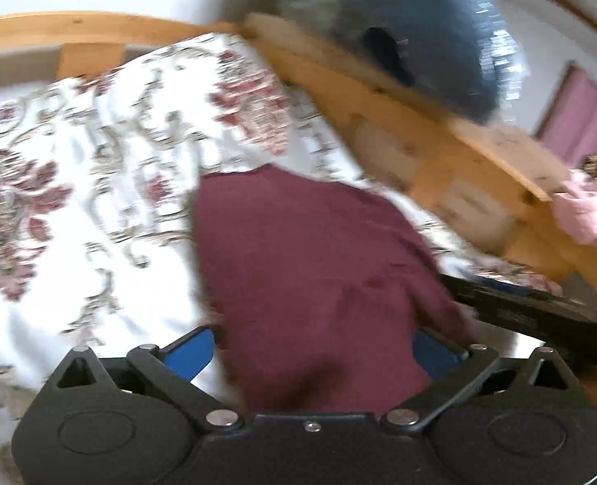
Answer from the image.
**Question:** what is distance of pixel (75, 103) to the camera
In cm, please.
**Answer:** The depth is 30.7 centimetres.

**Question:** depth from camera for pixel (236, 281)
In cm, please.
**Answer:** The depth is 23.2 centimetres.

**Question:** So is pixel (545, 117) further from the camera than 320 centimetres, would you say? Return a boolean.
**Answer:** false

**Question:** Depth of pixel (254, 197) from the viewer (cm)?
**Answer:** 31.0 centimetres or so.

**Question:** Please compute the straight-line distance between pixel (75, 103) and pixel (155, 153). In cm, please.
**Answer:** My estimate is 16.3 centimetres.

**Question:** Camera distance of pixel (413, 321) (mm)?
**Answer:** The depth is 207 millimetres.

